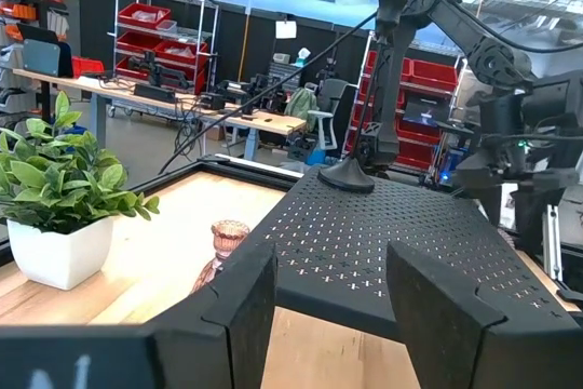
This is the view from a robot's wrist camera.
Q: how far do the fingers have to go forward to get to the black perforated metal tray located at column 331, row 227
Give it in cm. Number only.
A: 16.5
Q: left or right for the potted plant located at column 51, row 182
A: left
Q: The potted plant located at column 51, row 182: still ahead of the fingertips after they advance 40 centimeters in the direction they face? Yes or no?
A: no
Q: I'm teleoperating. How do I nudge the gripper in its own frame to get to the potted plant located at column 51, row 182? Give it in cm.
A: left by 22.4, then down by 3.2, then forward by 18.4
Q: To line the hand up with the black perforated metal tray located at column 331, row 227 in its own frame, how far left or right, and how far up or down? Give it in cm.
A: right by 1.4, then down by 6.5
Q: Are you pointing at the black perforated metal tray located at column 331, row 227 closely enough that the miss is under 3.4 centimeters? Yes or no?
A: no
